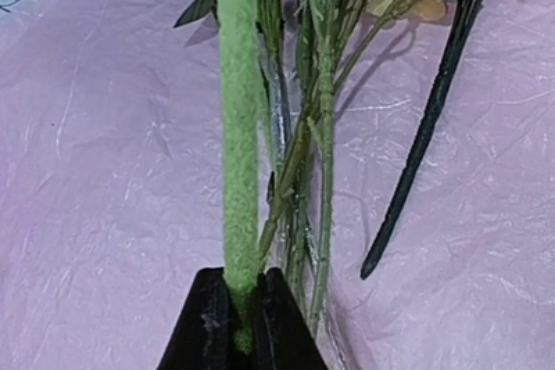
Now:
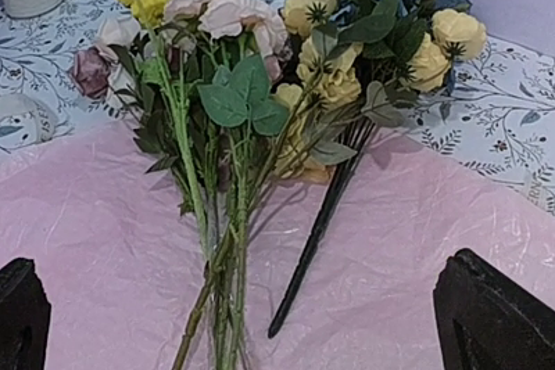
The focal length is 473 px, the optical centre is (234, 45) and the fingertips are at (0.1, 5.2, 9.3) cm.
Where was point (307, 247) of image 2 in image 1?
[419, 136]
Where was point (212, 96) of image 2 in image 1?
out of view
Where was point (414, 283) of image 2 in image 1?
out of view
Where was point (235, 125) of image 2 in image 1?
out of view
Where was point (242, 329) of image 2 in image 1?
[325, 270]
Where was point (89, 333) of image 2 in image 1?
[122, 273]
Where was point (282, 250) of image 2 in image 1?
[381, 137]
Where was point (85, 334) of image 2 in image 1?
[118, 275]
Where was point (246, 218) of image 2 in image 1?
[330, 101]
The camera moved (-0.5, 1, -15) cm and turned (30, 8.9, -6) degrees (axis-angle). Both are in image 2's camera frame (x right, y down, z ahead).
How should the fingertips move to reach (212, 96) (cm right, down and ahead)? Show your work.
Match in image 1: out of view, so can't triangulate
Depth by eye ≈ 35.6 cm
Right of the camera = (x − centre x) × depth ÷ focal length = (212 − 234) × 35.6 ÷ 473 = -1.7 cm
Down from the camera = (y − centre y) × depth ÷ focal length = (96 − 45) × 35.6 ÷ 473 = 3.8 cm
Offset = (right, down, depth) − fingertips = (-1.7, 3.8, 35.6) − (0.1, 5.2, 9.3) = (-1.8, -1.4, 26.3) cm
Between the fingers? no
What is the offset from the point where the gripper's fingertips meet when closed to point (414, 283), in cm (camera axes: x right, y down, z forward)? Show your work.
Match in image 1: out of view, so can't triangulate
Depth by eye ≈ 29.5 cm
Right of the camera ≈ 12.9 cm
Down from the camera ≈ 17.2 cm
Offset = (right, down, depth) − fingertips = (12.9, 17.2, 29.5) − (0.1, 5.2, 9.3) = (12.8, 12.0, 20.2) cm
Between the fingers? no
